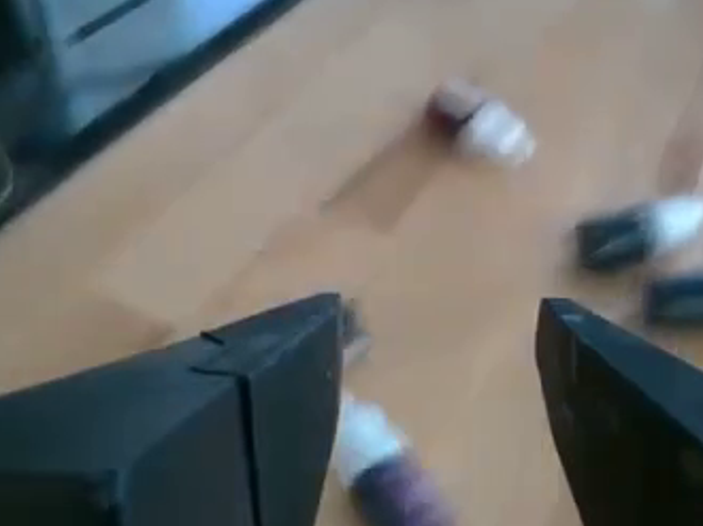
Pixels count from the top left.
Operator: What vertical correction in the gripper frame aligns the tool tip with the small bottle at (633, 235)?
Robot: down 3.3 centimeters
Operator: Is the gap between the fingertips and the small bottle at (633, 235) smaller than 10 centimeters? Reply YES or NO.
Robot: NO
